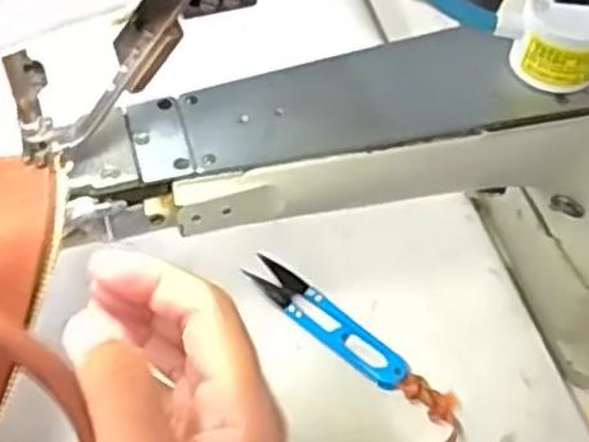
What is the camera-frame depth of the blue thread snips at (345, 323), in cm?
43.4
